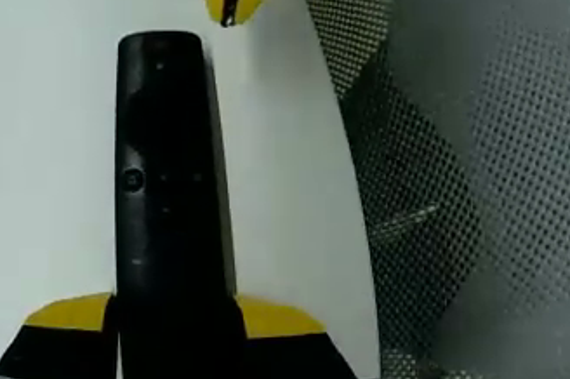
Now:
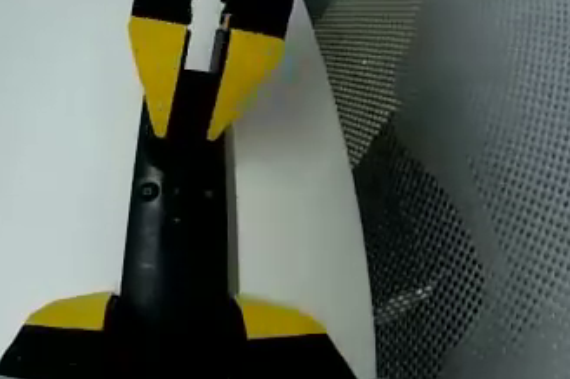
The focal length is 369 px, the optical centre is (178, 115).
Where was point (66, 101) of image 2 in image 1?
[33, 80]
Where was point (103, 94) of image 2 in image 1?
[70, 67]
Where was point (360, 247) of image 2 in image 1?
[358, 210]
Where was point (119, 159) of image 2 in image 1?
[97, 139]
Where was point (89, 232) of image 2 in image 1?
[78, 225]
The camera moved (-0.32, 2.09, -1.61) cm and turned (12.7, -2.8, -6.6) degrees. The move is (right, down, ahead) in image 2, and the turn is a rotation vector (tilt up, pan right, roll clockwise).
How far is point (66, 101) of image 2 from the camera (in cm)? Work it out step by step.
Match in image 1: (33, 80)
Lens distortion: too large to triangulate
Depth ≈ 19.1 cm
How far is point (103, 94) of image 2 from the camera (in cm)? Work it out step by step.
Match in image 1: (70, 67)
Lens distortion: small
Corrected for the turn = (70, 67) rotated by (-12.7, 2.8, 6.6) degrees = (91, 138)
Shift in y = 138 - 94 = 44 px
Pixels from centre = 138 - 115 = 23 px
Depth = (focal length * move down - pixels from centre * move ahead) / shift = (369 * 2.09 - 23 * (-1.61)) / 44 = (771.21 - (-37.03)) / 44 = 808.24 / 44 = 18.4 cm
